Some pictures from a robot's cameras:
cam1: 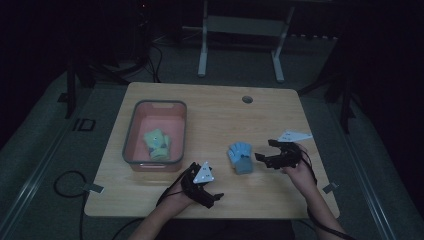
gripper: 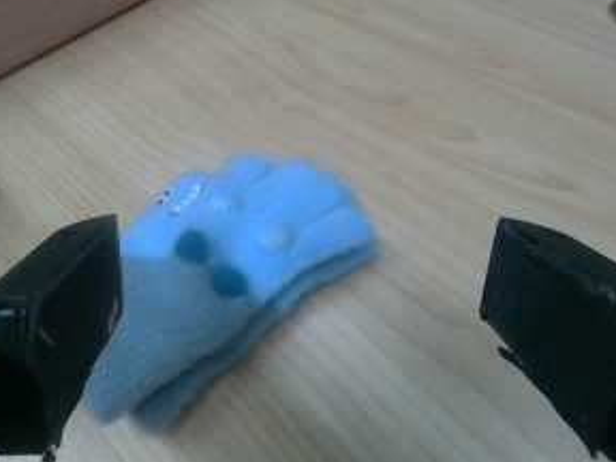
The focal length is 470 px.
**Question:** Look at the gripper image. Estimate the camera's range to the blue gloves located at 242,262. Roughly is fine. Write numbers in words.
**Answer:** seventeen centimetres

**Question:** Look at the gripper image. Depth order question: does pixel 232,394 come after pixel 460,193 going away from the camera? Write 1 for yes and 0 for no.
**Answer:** 0

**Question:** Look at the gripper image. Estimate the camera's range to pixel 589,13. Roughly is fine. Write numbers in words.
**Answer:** thirty-one centimetres

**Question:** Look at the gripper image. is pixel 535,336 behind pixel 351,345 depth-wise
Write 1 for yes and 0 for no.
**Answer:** 0

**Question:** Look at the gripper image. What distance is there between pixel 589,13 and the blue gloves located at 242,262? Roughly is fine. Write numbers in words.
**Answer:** twenty-eight centimetres

